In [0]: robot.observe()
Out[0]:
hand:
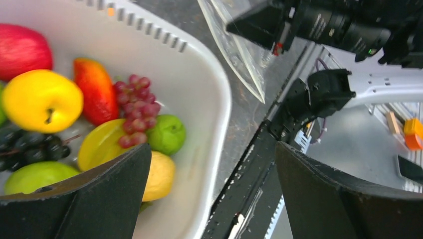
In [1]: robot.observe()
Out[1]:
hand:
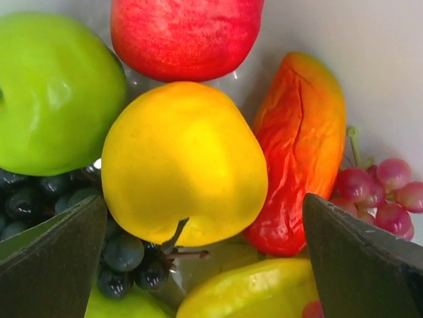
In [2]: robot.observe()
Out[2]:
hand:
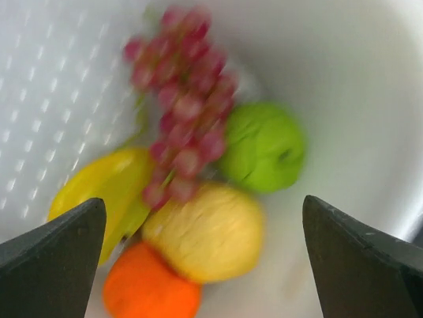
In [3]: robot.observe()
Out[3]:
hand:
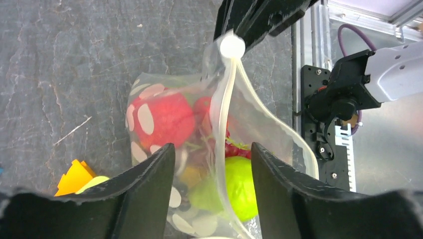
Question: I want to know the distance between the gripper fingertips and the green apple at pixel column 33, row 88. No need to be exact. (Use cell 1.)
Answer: About 84mm.

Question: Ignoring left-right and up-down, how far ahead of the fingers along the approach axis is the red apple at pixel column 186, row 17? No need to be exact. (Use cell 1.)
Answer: About 55mm.

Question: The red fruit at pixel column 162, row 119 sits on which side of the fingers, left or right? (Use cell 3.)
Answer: Left.

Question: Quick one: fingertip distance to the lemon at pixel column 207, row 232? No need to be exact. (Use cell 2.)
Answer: About 82mm.

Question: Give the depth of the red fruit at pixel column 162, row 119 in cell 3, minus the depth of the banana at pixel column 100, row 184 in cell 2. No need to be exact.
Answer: -33mm.

